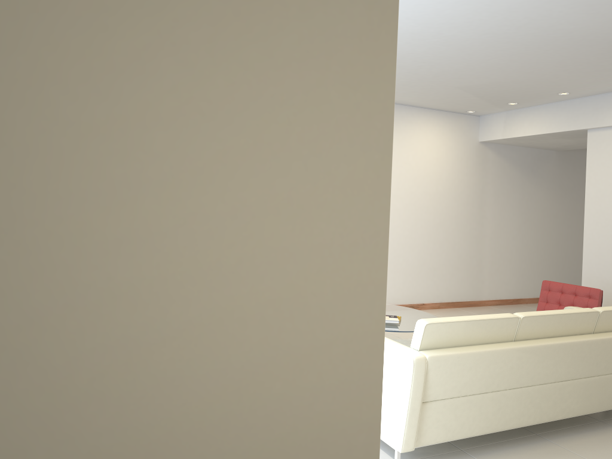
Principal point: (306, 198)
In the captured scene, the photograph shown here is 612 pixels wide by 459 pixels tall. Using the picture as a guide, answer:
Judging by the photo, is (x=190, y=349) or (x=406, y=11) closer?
(x=190, y=349)

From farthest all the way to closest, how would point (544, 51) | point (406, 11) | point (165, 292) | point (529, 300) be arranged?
point (529, 300)
point (544, 51)
point (406, 11)
point (165, 292)

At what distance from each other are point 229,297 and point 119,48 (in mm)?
459

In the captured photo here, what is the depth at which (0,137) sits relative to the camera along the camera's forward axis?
2.58 feet

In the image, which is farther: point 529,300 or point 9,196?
point 529,300

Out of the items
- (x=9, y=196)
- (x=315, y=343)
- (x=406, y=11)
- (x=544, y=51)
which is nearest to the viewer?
(x=9, y=196)

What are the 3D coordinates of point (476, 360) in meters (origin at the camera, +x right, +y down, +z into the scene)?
(1.04, 0.98, 3.22)

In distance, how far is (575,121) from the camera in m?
7.24

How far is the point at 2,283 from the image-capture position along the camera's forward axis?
79 centimetres

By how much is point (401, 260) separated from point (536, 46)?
4.02m

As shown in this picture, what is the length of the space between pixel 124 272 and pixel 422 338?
101 inches

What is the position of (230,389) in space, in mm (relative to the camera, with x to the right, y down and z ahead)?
(-134, 342, 944)

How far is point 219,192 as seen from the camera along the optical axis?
3.06 ft

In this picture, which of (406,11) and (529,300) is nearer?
(406,11)

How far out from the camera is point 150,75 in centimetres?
88

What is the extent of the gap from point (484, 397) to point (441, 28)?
3082 mm

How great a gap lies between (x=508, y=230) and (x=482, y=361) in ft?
21.0

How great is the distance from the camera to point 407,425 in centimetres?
305

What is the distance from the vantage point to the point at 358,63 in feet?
3.46

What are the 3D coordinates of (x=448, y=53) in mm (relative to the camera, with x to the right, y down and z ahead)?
(1464, -1487, 5433)

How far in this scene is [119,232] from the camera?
86 centimetres

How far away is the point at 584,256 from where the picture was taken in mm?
7123

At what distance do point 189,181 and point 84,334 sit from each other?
30 centimetres
